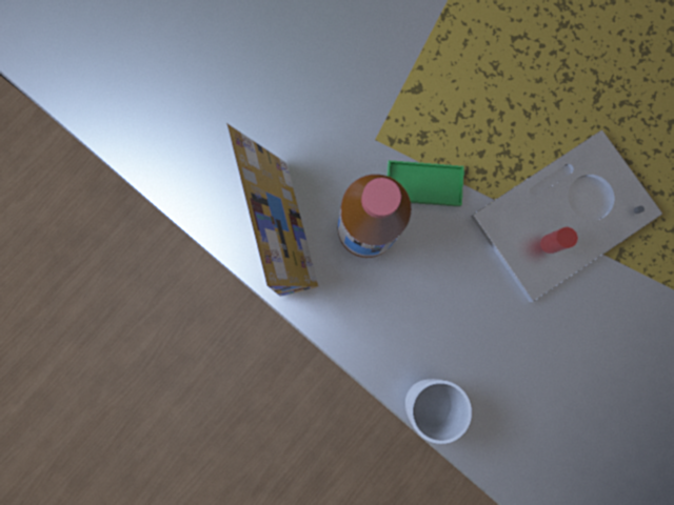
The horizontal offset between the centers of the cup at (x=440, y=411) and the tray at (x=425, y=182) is 22.6 centimeters.
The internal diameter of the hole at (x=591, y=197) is 4.8 centimeters.
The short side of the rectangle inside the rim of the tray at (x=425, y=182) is 3.8 centimeters.
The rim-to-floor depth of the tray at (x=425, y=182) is 0.8 centimeters.
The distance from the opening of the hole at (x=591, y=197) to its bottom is 0.8 centimeters.
